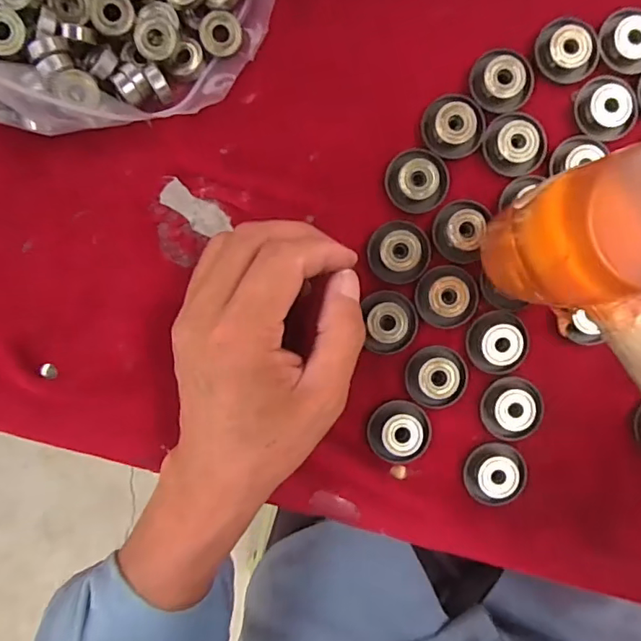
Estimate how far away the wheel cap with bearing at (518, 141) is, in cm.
28.9
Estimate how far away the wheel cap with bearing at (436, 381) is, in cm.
29.1
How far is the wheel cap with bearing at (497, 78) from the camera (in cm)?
28.9
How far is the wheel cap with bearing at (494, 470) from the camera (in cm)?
29.6
